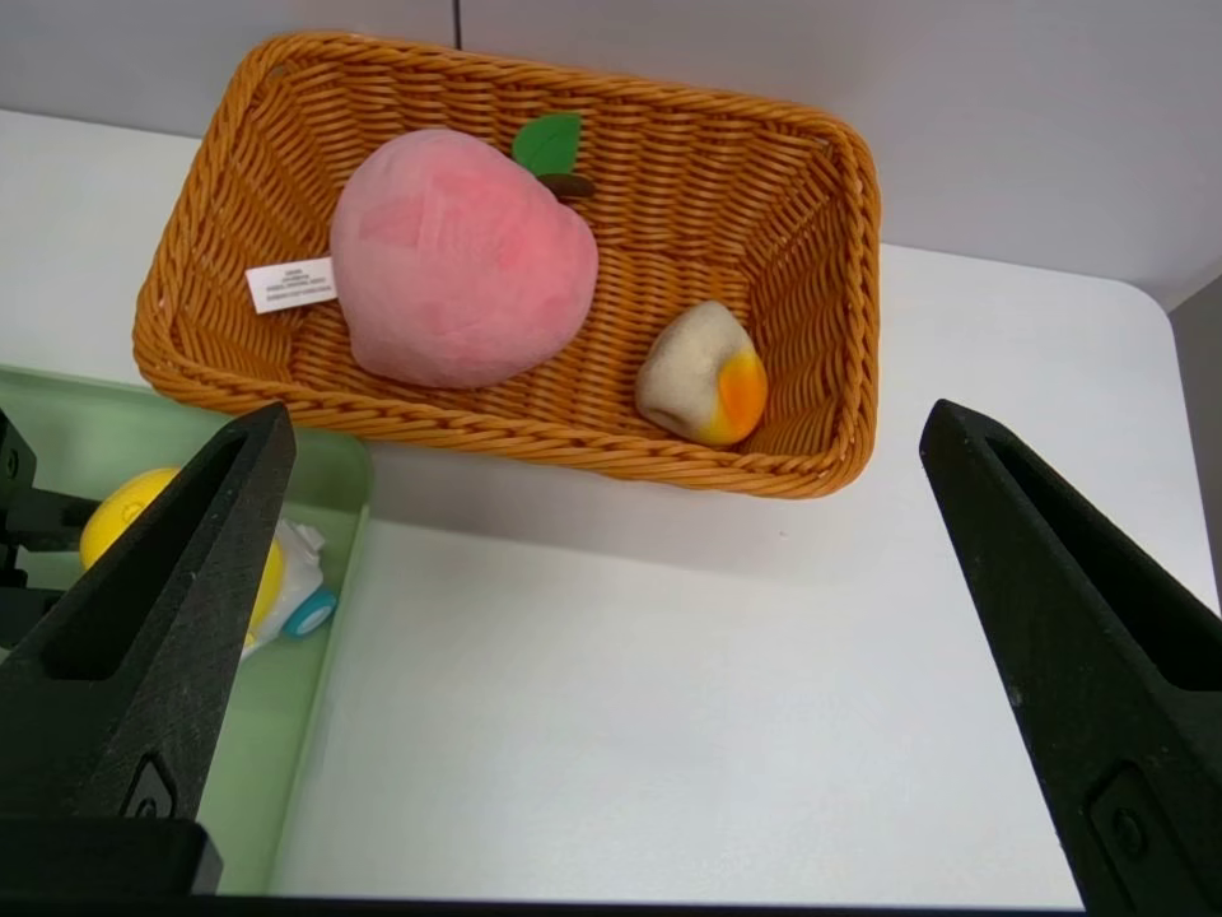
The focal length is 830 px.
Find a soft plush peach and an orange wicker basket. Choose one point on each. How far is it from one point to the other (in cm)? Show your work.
Soft plush peach: at (461, 250), depth ≈ 33.5 cm
Orange wicker basket: at (727, 212), depth ≈ 42.2 cm
Gap across the image ≈ 13.5 cm
Depth gap = 42.2 - 33.5 = 8.7 cm
Straight-line distance = sqrt(gap across the image^2 + depth gap^2) = sqrt(13.5^2 + 8.7^2) = 16.1 cm
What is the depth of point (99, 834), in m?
0.057
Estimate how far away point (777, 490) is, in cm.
31.4
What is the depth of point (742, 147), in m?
0.395
